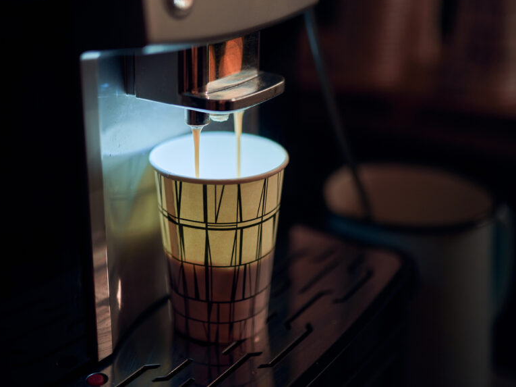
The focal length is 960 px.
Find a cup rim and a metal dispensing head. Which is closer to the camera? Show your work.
Cup rim: pixel (426, 228), depth ≈ 59.9 cm
Metal dispensing head: pixel (204, 78), depth ≈ 44.5 cm
Comparison: 44.5 < 59.9
Answer: metal dispensing head
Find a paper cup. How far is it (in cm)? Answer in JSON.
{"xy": [220, 231], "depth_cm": 46.4}
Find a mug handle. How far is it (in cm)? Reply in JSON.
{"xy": [502, 257], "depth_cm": 63.7}
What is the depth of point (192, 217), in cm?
46.4
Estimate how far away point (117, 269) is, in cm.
48.6
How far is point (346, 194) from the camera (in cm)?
71.1
